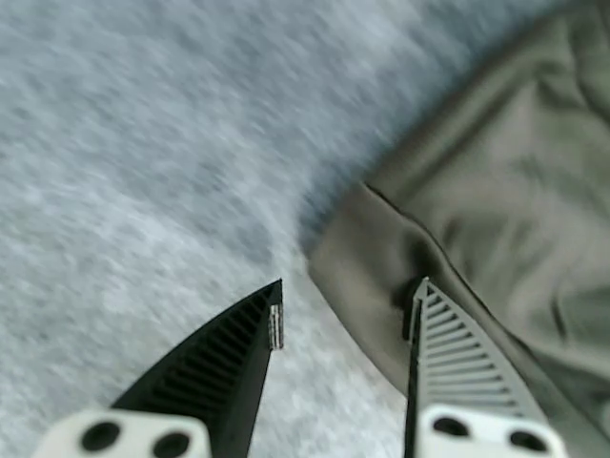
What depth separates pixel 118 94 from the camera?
0.110 metres

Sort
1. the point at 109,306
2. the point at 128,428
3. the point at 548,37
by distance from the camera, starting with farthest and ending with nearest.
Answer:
the point at 109,306
the point at 548,37
the point at 128,428

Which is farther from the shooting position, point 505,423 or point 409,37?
point 409,37

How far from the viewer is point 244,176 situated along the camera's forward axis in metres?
0.118

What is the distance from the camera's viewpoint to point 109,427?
73mm

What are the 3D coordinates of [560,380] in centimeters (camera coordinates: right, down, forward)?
(8.1, 4.7, 13.6)

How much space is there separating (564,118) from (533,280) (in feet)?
0.147

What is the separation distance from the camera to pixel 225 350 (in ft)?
0.325

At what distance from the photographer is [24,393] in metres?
0.149

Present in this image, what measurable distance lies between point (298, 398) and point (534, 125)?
111mm

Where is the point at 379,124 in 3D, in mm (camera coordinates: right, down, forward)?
(20, -27, 112)

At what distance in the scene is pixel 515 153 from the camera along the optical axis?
112mm

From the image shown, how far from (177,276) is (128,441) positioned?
0.065m

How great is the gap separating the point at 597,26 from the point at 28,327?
0.181 meters

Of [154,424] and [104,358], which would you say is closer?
[154,424]

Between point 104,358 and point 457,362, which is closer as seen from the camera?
point 457,362

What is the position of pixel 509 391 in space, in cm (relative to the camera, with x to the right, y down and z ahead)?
(3.9, 3.1, 8.2)

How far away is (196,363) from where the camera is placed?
0.307 ft

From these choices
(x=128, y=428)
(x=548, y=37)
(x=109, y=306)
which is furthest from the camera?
(x=109, y=306)

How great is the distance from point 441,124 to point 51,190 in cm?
10.8

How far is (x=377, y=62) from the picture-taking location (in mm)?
106

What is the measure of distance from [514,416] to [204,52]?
0.336ft

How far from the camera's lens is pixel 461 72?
107mm
